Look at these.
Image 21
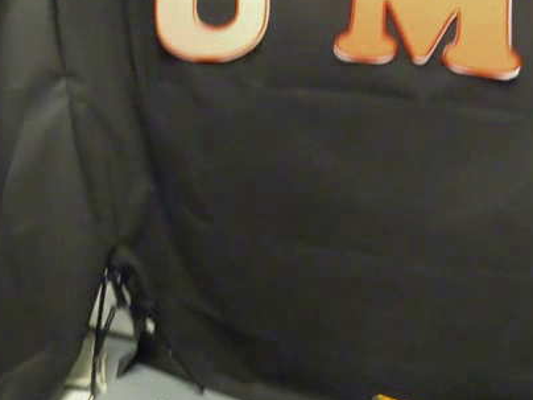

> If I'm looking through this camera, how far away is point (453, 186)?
82.0 cm
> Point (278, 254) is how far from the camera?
100.3 cm
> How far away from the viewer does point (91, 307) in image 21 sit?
110.3 cm
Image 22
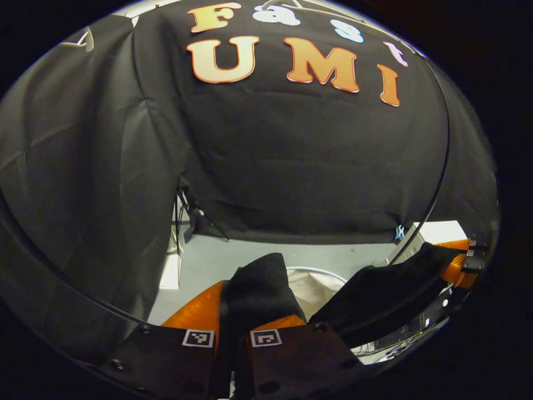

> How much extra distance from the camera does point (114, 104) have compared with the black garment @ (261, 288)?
31.7 cm
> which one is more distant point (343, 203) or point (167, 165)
Point (343, 203)
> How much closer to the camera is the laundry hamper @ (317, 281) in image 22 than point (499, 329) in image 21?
32.3 cm
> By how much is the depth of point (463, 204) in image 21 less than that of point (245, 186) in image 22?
13.2 cm
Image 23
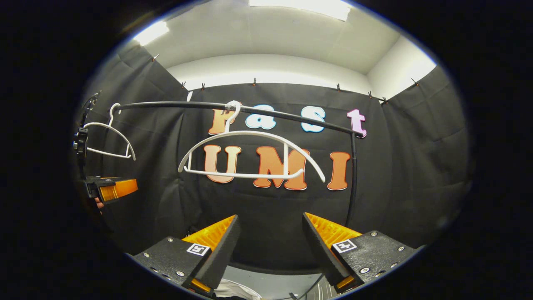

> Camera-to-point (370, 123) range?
93.4 cm
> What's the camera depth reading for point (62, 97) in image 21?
103.9 cm
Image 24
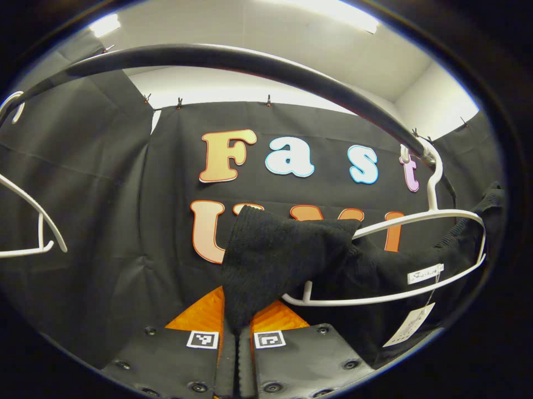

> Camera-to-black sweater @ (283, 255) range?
14.0 cm
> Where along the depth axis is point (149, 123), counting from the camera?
81.3 cm
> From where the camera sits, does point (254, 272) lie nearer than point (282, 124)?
Yes
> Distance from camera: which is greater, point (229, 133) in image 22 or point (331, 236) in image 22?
Point (331, 236) in image 22
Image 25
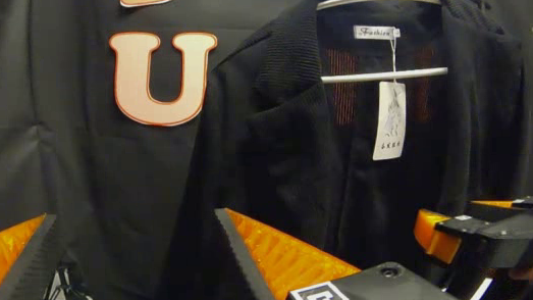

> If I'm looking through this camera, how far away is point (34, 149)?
84.4 cm
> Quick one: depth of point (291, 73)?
33.7 cm
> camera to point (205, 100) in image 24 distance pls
95.9 cm
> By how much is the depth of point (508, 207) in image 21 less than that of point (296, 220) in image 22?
27.1 cm
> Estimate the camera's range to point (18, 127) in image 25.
78.7 cm
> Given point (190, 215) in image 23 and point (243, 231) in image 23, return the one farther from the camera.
Point (190, 215) in image 23
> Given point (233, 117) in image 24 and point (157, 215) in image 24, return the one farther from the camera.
Point (233, 117) in image 24
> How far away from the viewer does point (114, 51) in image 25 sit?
91.4 cm
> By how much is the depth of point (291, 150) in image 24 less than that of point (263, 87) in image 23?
31.2 cm
